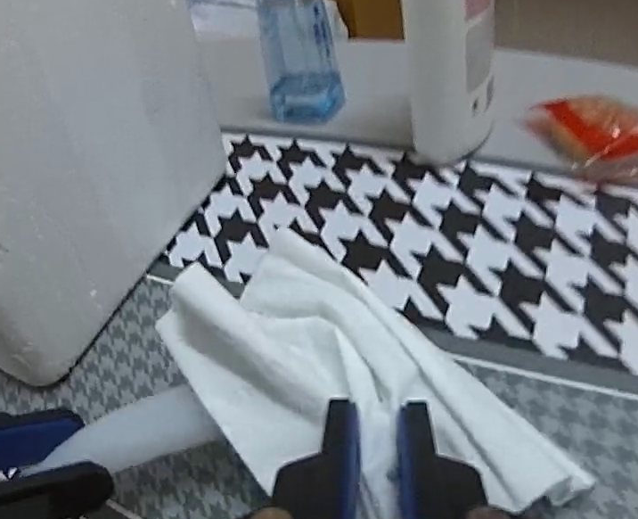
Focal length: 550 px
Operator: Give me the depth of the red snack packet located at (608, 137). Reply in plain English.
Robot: I'd say 23.9 cm.
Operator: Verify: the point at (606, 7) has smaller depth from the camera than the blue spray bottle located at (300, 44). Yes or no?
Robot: No.
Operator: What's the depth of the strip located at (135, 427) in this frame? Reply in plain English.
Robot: Its depth is about 14.5 cm.
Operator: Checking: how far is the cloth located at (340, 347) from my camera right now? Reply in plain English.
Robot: Around 12.9 cm.
